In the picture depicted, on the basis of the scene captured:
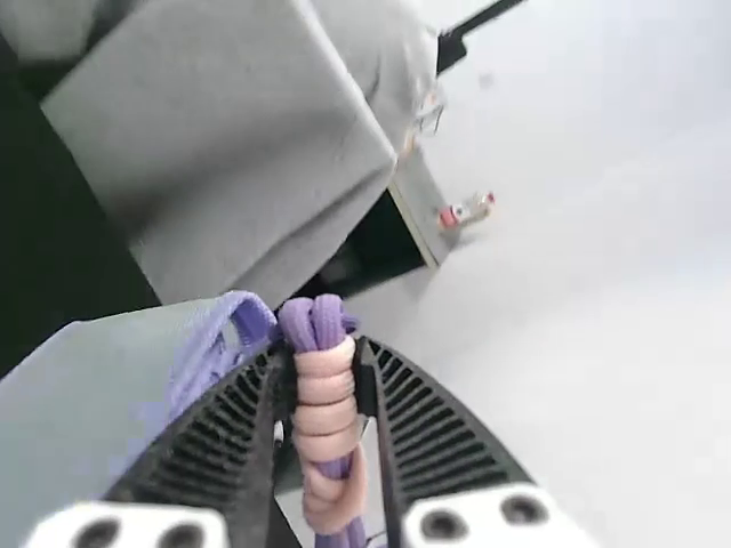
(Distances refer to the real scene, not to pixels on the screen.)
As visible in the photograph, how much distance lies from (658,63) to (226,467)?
1.792 metres

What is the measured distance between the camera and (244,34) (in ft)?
1.671

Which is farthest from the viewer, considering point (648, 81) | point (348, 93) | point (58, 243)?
point (648, 81)

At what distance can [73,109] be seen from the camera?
0.520 meters

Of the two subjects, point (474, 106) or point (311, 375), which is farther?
point (474, 106)

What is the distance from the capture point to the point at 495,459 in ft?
0.295

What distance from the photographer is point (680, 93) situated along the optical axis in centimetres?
152.3

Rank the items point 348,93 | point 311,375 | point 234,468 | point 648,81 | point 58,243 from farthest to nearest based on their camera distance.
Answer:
point 648,81 → point 348,93 → point 58,243 → point 311,375 → point 234,468

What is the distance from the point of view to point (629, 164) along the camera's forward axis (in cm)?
161.3

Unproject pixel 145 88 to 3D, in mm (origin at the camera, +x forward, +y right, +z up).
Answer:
(521, -230, 188)

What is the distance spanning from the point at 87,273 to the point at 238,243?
0.203 metres

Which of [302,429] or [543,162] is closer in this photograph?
[302,429]

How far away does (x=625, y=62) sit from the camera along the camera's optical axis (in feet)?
5.032

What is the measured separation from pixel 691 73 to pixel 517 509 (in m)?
1.802

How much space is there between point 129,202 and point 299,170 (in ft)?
0.617

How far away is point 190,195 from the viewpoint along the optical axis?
1.889 feet

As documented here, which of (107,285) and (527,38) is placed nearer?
(107,285)

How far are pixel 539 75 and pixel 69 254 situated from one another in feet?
5.001

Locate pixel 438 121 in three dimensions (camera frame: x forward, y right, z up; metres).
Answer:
(1.691, 0.210, 0.503)

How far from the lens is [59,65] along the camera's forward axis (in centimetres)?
51.9

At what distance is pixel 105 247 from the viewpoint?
440mm

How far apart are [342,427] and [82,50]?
55.7 centimetres

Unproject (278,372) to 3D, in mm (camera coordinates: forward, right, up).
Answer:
(121, -23, -23)
